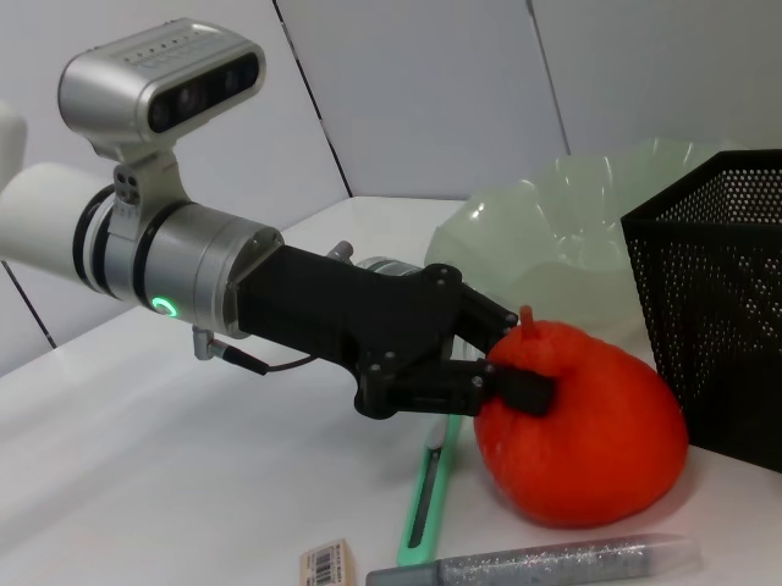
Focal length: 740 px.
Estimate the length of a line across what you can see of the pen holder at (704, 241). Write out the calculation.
Physical size: about 12.2 cm
Edge pixels: (701, 165), (701, 446)
Size in pixels = 446 - 165 = 281 px
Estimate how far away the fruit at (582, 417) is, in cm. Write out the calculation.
Physical size: about 7.9 cm
Edge pixels: (535, 519), (615, 347)
Size in pixels = sqrt((615 - 535)^2 + (519 - 347)^2) = 190 px
Depth = focal length * physical size / size in pixels = 740 * 7.9 / 190 = 30.8 cm
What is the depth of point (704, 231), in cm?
27.1
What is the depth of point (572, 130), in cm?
62.6
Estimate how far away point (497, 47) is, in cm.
64.5
